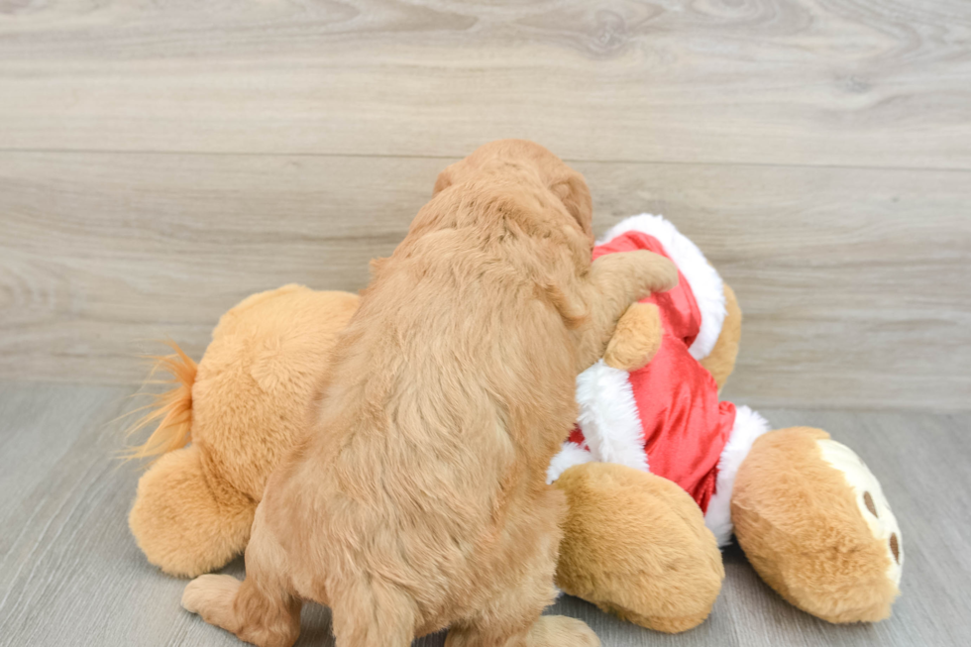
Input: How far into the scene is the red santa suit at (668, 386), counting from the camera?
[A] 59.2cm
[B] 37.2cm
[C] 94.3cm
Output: [A]
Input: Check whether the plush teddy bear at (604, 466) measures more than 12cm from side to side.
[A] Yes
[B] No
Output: [A]
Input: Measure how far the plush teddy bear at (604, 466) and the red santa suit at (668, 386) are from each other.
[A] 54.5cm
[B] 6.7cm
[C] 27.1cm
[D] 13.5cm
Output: [B]
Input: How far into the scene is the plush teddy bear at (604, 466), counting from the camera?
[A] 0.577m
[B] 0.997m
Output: [A]
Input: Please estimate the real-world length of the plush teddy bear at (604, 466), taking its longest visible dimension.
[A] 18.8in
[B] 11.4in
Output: [A]
